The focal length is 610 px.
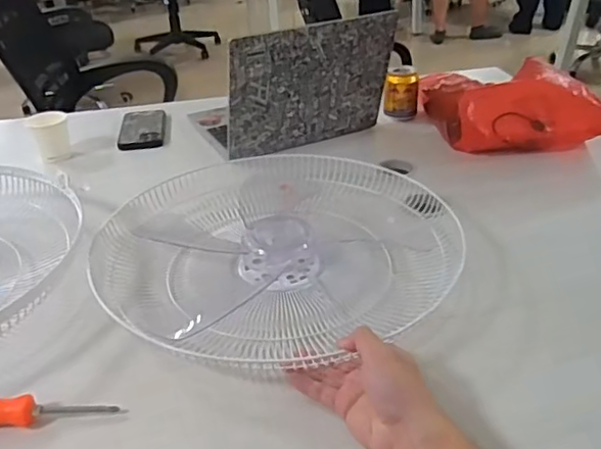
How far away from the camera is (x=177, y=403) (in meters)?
0.577

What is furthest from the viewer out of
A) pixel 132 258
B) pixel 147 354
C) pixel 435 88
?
pixel 435 88

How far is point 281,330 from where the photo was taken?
66.0 cm

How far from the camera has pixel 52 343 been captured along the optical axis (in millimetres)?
672

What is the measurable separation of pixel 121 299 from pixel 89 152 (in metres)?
0.493

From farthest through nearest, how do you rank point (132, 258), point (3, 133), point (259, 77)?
point (3, 133) > point (259, 77) > point (132, 258)

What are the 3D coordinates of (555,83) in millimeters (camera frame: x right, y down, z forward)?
(414, -230, 983)

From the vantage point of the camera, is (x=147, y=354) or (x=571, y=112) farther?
(x=571, y=112)

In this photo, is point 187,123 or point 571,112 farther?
point 187,123

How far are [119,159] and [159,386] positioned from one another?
0.580 metres

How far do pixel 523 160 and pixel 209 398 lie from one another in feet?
2.220

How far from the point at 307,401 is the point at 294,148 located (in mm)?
620

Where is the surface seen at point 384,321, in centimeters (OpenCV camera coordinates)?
(9.0, 10.4, 64.8)

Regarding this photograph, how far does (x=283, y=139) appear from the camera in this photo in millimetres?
1073

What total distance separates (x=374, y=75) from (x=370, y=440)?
721mm

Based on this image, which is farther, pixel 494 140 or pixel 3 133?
pixel 3 133

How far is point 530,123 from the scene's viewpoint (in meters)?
1.008

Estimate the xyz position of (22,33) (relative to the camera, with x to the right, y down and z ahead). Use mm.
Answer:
(-922, -637, 2012)

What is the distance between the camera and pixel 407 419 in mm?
487

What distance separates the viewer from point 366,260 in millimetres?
759

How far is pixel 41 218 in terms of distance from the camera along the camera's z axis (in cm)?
85.7

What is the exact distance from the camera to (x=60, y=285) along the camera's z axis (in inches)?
29.00

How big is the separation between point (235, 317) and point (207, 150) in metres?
0.501
